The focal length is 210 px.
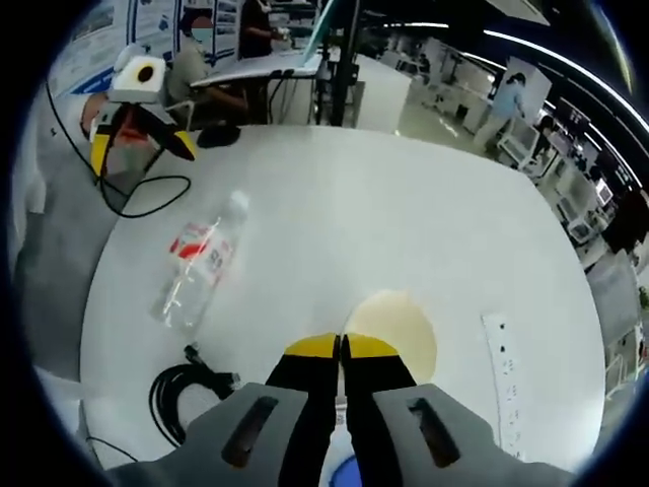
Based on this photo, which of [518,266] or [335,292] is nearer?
[335,292]

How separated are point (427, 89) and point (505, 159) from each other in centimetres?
245.2

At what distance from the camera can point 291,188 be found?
31.4cm

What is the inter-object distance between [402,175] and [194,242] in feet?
1.155

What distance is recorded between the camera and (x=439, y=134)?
2579 millimetres

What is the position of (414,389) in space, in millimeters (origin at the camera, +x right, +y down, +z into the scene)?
(25, 49, 53)

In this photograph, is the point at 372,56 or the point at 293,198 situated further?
the point at 372,56

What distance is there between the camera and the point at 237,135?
375mm

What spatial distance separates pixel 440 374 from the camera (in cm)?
17.6

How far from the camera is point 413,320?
0.133 meters

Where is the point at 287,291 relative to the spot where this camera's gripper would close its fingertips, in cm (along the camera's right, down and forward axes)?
(-6.3, 0.3, 9.0)

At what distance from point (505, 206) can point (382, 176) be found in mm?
328

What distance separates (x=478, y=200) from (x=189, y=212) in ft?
1.744

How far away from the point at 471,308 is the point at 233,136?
50.9cm

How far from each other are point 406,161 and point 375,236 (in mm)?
226

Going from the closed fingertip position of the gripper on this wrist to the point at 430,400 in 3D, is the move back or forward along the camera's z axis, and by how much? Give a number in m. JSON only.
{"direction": "back", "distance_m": 0.082}

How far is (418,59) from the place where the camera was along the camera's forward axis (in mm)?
3176

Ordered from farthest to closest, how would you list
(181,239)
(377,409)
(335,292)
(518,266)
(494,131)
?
(494,131)
(518,266)
(335,292)
(181,239)
(377,409)

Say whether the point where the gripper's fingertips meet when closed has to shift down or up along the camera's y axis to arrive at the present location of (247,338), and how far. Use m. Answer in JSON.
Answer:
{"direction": "down", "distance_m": 0.044}

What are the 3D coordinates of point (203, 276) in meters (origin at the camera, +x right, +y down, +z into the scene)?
(-0.125, 0.038, 0.172)

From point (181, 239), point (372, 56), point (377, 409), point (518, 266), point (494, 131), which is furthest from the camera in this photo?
point (372, 56)

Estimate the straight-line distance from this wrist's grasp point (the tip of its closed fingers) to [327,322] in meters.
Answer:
0.085

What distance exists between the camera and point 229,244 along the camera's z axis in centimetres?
21.3

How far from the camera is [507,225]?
35.1 centimetres

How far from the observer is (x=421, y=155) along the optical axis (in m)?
0.446

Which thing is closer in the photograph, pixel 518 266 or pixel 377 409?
pixel 377 409

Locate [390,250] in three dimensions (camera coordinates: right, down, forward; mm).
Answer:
(70, 18, 270)
